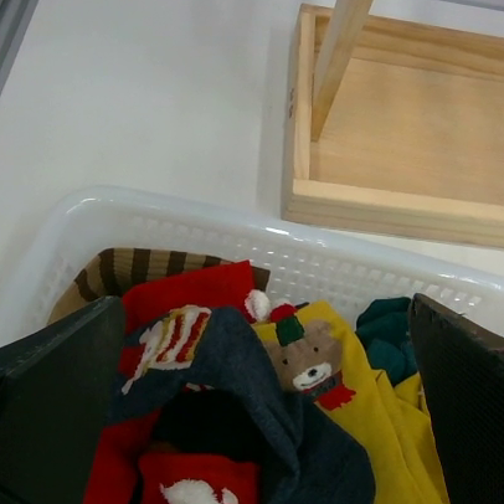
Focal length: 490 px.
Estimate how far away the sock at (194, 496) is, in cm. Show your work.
True size: about 6.5 cm
Edges: (143, 496), (258, 498)
Size in the image = sqrt((258 - 143)^2 + (498 - 496)^2) = 115 px
Distance from the camera = focal length * true size / size in the image = 490 * 6.5 / 115 = 27.7 cm
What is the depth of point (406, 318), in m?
0.34
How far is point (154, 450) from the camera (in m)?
0.28
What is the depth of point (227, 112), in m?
0.50
